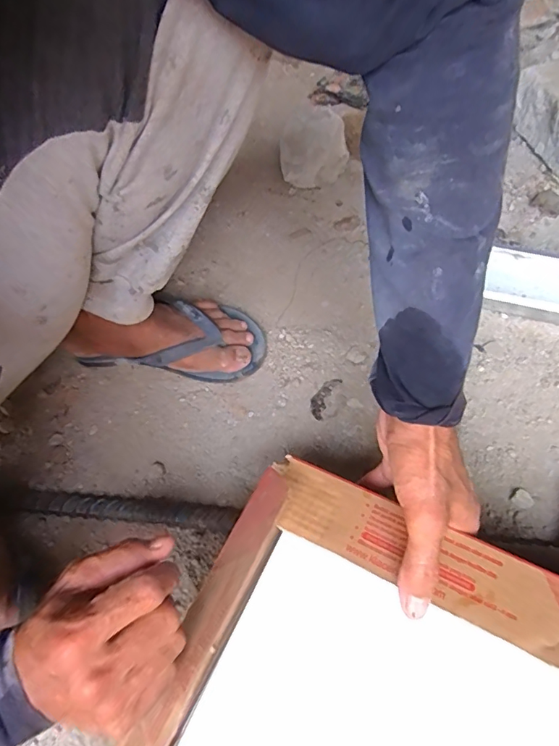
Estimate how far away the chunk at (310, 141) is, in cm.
70.9
